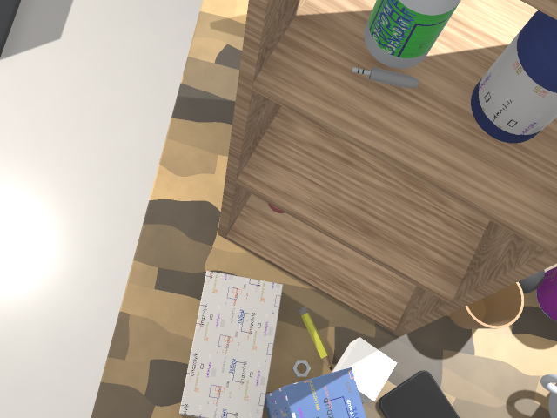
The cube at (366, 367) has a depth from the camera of 32.5 inches.
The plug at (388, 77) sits 20.0 inches from the camera.
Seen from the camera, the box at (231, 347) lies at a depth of 32.7 inches.
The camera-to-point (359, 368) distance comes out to 32.5 inches.
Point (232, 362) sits 32.5 inches from the camera.
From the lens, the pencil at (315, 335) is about 34.4 inches away.
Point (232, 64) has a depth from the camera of 38.7 inches.
